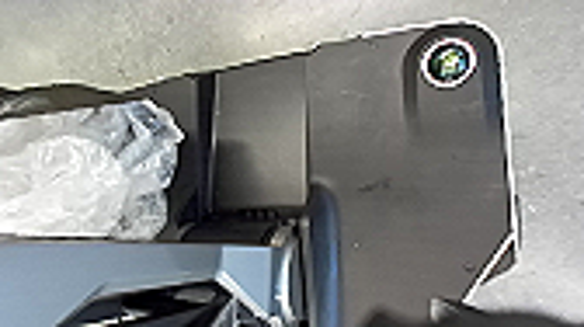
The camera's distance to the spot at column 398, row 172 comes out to 374mm.
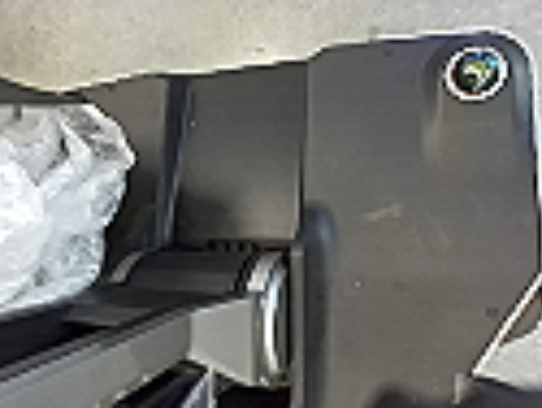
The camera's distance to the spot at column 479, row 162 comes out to 367mm.
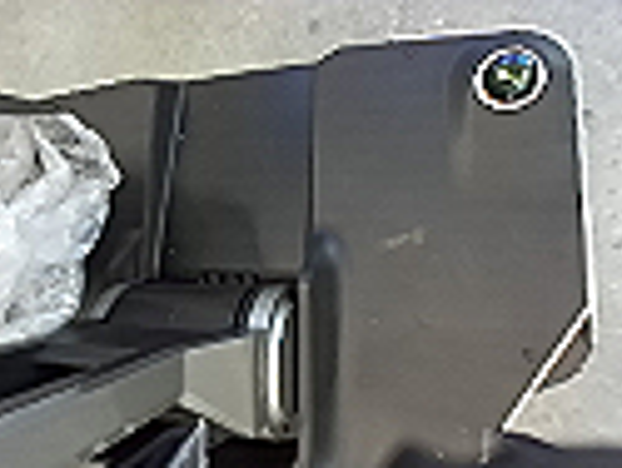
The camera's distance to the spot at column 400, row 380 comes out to 378mm.
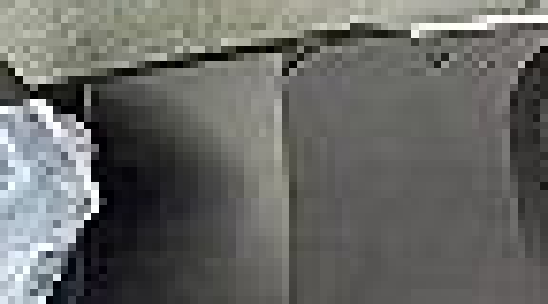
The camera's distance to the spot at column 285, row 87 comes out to 396mm.
